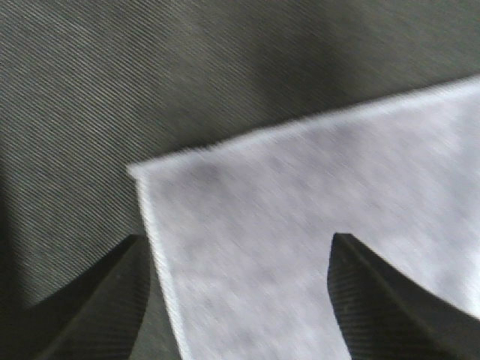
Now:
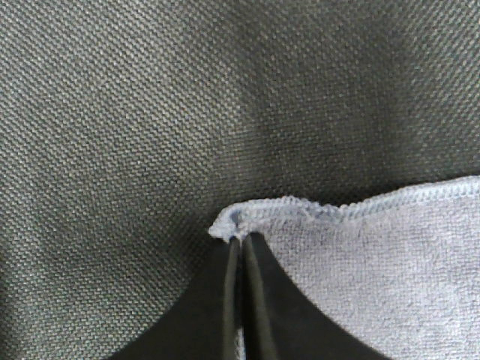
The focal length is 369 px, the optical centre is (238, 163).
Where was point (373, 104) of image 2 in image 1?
[239, 85]
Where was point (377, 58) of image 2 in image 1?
[239, 58]
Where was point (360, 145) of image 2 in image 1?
[233, 110]
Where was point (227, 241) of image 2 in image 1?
on the gripper
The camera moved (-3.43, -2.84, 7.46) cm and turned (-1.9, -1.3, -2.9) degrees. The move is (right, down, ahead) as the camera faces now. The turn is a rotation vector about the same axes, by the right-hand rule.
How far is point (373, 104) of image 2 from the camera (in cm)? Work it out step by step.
In image 1: (239, 85)
Lens distortion: small
Corrected for the turn = (239, 85) rotated by (1.9, 1.3, 2.9) degrees = (252, 72)
Disparity in x = 252 − 373 = -121 px
Pixels from centre = 252 − 238 = 14 px
Depth = (focal length × move right − pixels from centre × move ahead) ÷ disparity = (369 × (-3.43) − 14 × 7.46) ÷ (-121) = (-1265.67 − 104.44) ÷ (-121) = -1370.11 ÷ (-121) = 11.3 cm
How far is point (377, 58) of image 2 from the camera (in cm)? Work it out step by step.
In image 1: (239, 58)
Lens distortion: small
Corrected for the turn = (239, 58) rotated by (1.9, 1.3, 2.9) degrees = (253, 45)
Disparity in x = 253 − 377 = -124 px
Pixels from centre = 253 − 238 = 15 px
Depth = (focal length × move right − pixels from centre × move ahead) ÷ disparity = (369 × (-3.43) − 15 × 7.46) ÷ (-124) = (-1265.67 − 111.9) ÷ (-124) = -1377.57 ÷ (-124) = 11.1 cm
